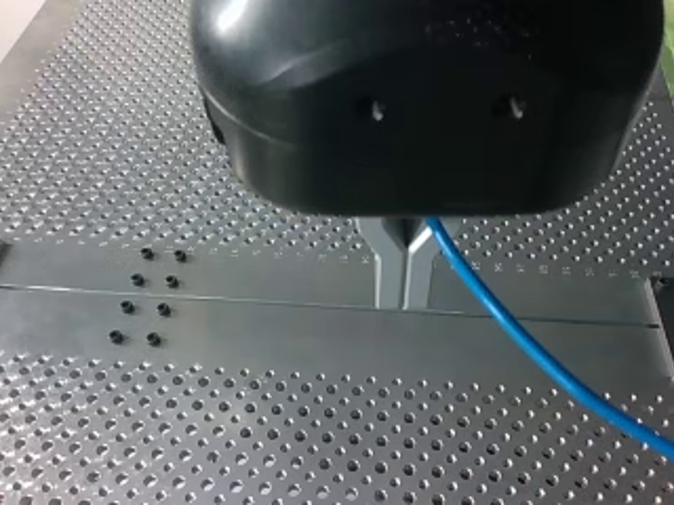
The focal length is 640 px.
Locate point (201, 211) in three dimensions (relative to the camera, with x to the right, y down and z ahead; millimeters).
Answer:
(-130, -39, 619)

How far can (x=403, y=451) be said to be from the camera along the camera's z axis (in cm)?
45.8

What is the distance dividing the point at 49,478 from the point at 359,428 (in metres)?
0.22

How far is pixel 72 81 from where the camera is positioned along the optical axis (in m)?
0.76

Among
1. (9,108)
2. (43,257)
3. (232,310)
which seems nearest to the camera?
(232,310)

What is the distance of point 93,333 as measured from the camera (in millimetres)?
527

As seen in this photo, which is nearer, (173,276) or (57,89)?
(173,276)

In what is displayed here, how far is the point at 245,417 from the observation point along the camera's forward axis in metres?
0.48

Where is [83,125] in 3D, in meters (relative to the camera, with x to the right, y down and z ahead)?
(-0.274, -0.137, 0.706)

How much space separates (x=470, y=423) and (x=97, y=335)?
30.5 cm

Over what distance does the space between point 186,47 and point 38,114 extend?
19.7cm

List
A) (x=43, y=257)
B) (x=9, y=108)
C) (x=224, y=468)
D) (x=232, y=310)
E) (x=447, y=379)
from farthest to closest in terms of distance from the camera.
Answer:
1. (x=9, y=108)
2. (x=43, y=257)
3. (x=232, y=310)
4. (x=447, y=379)
5. (x=224, y=468)

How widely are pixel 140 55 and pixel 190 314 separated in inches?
15.95

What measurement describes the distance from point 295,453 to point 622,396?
253mm

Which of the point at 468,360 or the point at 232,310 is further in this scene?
the point at 232,310

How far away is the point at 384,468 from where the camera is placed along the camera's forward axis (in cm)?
44.9

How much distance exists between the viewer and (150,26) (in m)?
0.84

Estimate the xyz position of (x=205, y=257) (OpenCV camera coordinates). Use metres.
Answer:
(-0.119, 0.005, 0.581)

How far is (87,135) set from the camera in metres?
0.69

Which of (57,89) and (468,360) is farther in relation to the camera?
(57,89)

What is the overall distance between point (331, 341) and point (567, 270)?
0.734ft

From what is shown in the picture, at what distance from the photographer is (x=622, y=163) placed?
0.66 metres

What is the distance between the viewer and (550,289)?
55.4cm
